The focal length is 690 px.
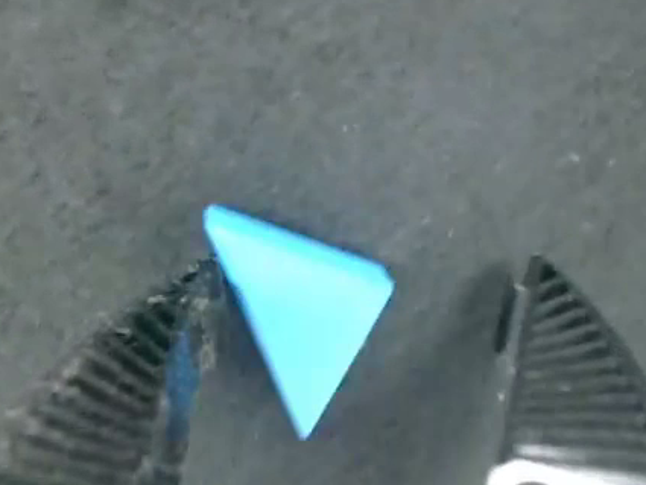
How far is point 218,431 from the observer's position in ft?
0.485

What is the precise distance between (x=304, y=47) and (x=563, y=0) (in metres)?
0.045

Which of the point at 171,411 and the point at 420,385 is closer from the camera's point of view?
the point at 171,411

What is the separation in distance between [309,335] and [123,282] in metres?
0.035

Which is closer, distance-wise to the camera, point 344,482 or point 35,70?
point 35,70

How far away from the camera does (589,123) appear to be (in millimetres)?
128

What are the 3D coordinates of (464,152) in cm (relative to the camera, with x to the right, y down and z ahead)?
(2.6, -1.7, 12.8)

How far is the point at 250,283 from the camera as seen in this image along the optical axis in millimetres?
122

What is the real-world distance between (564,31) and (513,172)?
0.027 meters

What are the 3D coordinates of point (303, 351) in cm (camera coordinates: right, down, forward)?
(-0.4, 2.0, 12.9)

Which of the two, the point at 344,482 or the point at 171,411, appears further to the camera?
the point at 344,482

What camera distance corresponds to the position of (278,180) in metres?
0.120

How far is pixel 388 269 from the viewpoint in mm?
135

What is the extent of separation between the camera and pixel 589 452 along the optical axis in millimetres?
87

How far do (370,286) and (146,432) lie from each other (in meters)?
0.050

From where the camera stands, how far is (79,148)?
0.111m

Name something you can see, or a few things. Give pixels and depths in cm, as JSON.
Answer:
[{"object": "light blue triangle", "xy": [303, 297], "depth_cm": 12.4}]

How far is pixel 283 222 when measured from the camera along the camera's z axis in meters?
0.124
